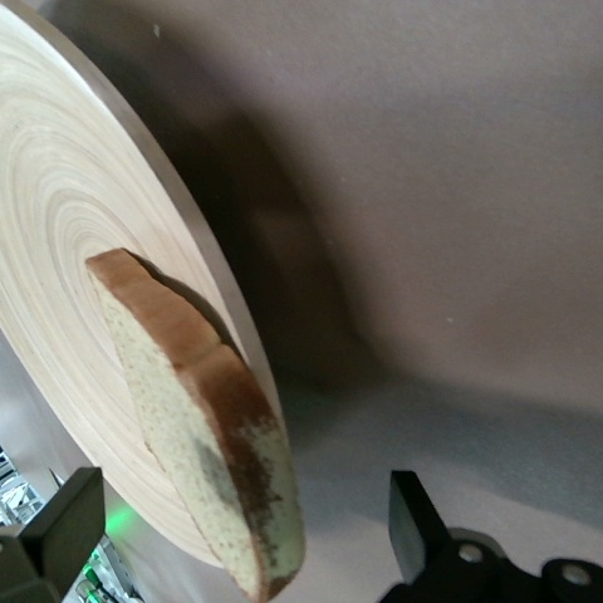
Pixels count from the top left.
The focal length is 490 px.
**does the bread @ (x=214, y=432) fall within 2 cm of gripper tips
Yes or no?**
No.

